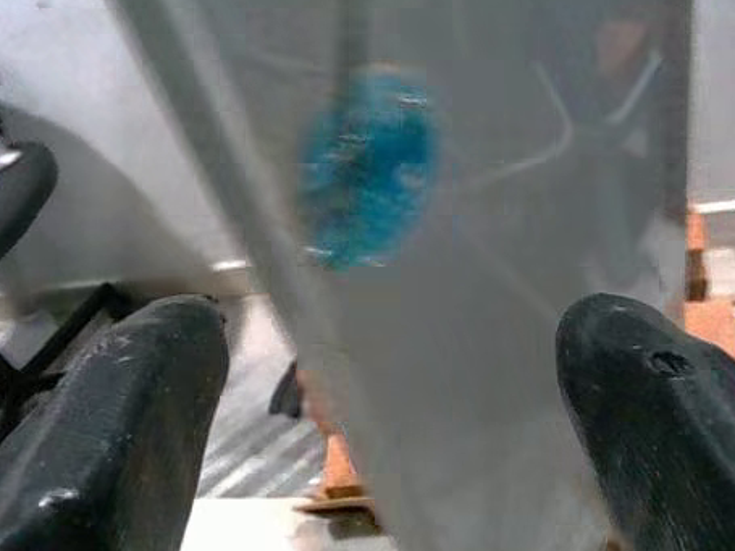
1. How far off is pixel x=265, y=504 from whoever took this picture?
Approx. 1.001 metres
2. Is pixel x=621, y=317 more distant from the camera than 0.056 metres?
Yes
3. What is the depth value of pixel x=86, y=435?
Approx. 0.061 metres
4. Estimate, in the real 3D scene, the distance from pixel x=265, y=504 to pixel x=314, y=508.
Approx. 0.115 metres
